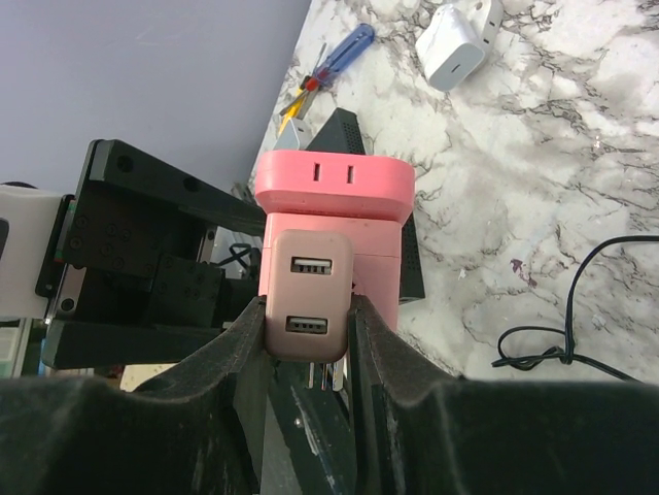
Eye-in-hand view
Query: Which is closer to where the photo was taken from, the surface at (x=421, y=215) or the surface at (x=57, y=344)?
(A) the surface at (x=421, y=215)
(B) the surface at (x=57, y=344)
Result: B
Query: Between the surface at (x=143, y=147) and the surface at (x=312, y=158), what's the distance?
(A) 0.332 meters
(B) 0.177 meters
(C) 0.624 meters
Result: C
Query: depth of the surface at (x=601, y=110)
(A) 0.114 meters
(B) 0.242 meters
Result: B
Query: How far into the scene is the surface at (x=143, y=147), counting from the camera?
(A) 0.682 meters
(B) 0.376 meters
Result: A
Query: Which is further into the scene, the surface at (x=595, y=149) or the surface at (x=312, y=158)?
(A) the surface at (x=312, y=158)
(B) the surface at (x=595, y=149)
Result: B
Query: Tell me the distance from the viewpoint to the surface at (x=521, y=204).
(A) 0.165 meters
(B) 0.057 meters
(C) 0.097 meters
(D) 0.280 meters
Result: D
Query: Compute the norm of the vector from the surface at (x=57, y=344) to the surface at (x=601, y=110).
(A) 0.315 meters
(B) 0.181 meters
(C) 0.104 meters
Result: A
